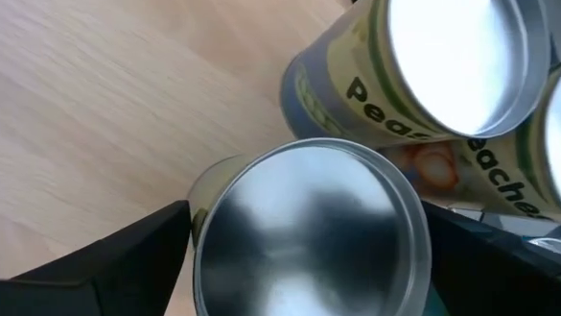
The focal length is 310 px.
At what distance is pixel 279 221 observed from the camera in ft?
0.296

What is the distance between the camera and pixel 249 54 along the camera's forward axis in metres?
0.179

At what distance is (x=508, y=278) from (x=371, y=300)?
0.039 metres

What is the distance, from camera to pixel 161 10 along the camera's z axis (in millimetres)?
165

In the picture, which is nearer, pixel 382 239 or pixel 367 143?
pixel 382 239

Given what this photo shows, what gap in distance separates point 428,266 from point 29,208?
0.170m

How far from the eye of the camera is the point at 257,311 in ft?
0.287

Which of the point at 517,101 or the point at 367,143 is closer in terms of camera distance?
the point at 517,101

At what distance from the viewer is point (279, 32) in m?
0.186

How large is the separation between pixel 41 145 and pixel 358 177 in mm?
146

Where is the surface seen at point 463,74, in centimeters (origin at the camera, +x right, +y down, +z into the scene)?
(6.0, -2.7, 10.2)

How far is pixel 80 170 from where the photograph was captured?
150 mm

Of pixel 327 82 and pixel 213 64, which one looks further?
pixel 213 64

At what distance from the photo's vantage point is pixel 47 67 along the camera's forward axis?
0.481 feet

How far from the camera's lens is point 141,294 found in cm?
7.4

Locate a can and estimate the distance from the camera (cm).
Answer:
[305, 238], 9.2 cm

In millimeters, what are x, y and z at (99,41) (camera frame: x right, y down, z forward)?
(-91, -59, 154)
